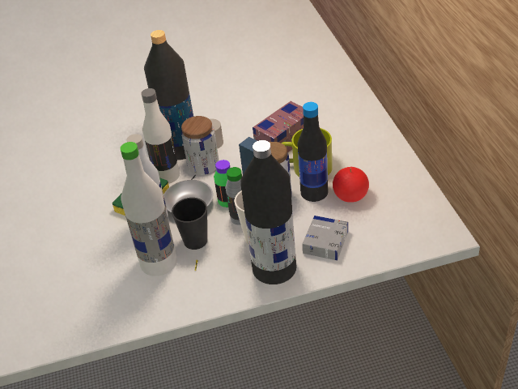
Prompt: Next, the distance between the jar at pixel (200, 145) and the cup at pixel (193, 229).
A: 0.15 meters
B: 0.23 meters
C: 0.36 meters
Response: B

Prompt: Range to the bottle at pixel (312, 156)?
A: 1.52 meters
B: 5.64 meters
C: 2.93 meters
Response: A

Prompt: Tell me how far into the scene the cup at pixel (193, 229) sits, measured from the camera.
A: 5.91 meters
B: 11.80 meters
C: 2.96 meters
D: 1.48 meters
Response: D

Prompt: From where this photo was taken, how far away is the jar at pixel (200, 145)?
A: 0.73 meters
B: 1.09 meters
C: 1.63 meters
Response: C

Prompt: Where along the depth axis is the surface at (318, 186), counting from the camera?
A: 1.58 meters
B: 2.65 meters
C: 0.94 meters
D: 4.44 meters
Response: A

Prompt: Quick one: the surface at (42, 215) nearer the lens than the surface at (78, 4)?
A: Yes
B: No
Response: A

